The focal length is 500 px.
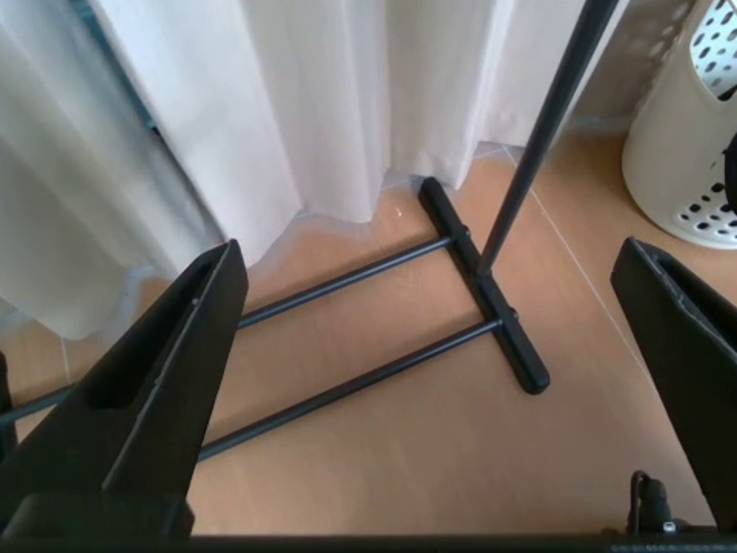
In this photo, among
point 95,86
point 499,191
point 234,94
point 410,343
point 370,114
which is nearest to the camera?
point 95,86

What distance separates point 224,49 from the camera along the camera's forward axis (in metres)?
0.525

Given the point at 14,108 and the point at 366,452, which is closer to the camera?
the point at 14,108

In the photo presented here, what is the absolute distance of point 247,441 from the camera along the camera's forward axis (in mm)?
751

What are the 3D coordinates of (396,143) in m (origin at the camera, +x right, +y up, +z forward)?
(0.047, 0.220, 0.831)

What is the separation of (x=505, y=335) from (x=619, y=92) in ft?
1.678

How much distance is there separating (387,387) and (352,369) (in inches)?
2.45

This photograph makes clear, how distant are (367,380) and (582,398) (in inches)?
13.18

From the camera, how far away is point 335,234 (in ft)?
2.921

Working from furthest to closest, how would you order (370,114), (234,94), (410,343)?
(410,343) > (370,114) > (234,94)

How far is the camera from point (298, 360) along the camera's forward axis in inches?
31.39

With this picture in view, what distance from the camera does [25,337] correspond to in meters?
0.823

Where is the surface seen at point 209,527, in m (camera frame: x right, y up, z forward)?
(-0.220, -0.348, 0.704)

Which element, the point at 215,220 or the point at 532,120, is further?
the point at 532,120

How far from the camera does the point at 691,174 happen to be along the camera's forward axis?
73.6 cm

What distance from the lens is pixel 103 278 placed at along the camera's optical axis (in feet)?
2.532

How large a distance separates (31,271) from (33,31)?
1.139ft

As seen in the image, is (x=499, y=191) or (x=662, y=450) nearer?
(x=662, y=450)

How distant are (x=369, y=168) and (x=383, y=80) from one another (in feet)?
0.408

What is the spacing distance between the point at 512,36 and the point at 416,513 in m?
0.703

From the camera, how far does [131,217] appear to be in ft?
2.029

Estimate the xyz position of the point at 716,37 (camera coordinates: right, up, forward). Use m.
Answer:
(0.474, 0.326, 0.655)

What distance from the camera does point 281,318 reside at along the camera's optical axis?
828 millimetres
